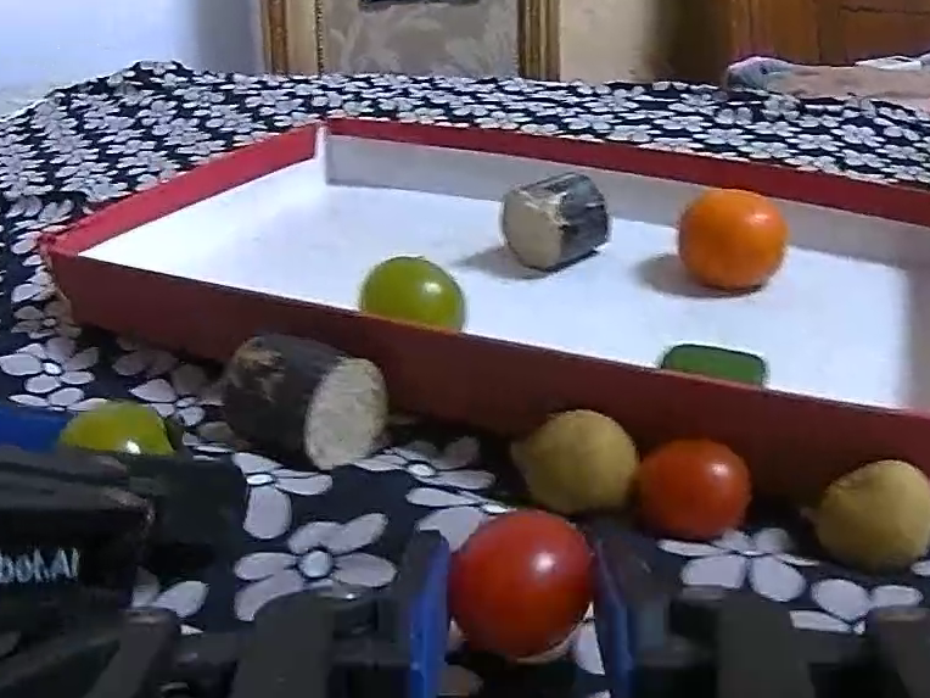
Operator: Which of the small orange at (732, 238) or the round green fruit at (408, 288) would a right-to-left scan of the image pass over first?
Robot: The small orange
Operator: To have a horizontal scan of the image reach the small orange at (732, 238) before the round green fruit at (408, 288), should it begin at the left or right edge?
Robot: Right
